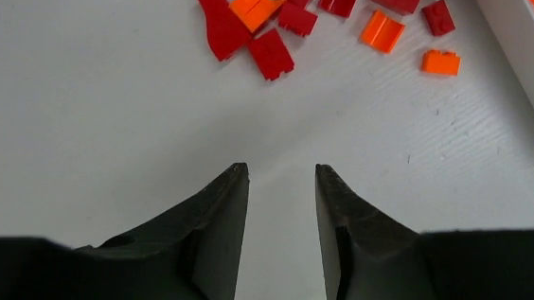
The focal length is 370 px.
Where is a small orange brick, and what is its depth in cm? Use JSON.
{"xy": [443, 63], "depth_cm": 18.1}
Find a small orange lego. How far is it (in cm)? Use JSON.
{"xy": [382, 31], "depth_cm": 17.9}
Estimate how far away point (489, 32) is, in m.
0.183
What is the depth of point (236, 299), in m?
0.223
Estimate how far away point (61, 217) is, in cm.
21.0
